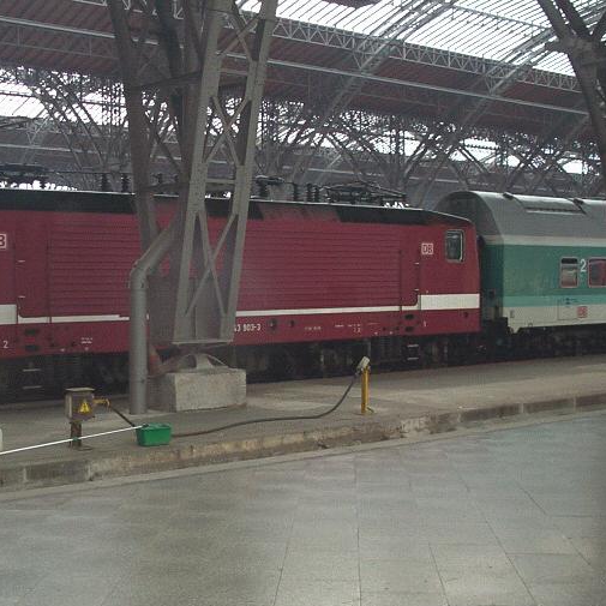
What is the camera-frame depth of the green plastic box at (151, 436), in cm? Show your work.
Edge pixels: (135, 434), (172, 434)
True size across the line of sight ≈ 41.0 cm
Apparent size = 172 - 135 = 37 px
Focal length ≈ 890 px
Depth = focal length · true size / apparent size = 890 · 41.0 / 37 = 986.2 cm
